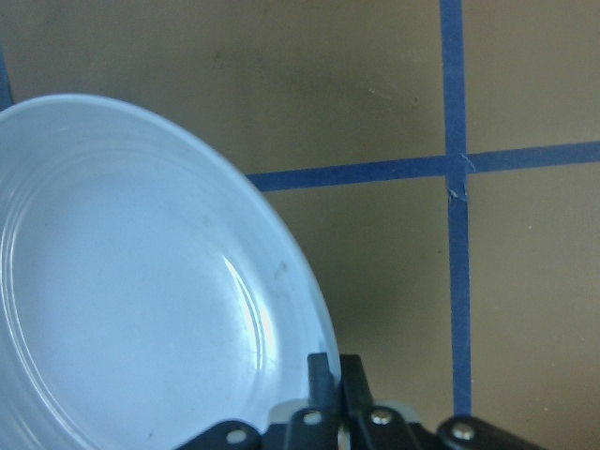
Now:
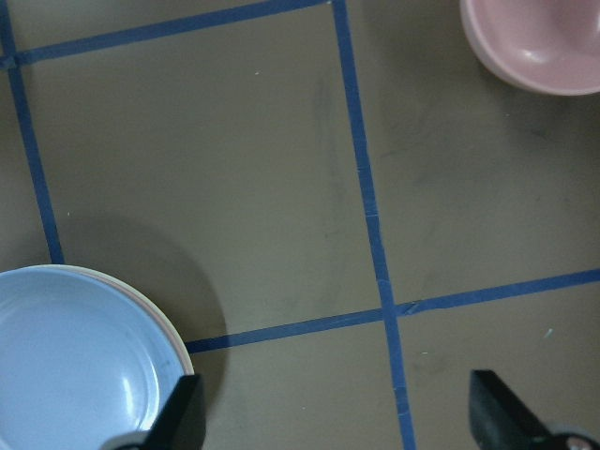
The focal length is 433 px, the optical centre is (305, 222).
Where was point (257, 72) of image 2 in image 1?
out of view
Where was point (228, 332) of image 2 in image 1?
out of view
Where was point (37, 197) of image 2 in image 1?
out of view
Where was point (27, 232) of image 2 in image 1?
out of view
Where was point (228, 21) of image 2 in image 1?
out of view
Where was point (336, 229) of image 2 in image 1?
out of view
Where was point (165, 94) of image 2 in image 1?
out of view
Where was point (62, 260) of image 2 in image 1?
out of view
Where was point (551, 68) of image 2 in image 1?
out of view
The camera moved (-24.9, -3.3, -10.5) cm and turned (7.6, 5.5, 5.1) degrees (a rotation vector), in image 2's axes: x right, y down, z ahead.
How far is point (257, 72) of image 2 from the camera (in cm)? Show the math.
Match in image 1: out of view, so can't triangulate
Depth ≈ 31.8 cm
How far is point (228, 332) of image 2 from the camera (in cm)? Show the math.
Match in image 1: out of view, so can't triangulate
Depth ≈ 33.9 cm
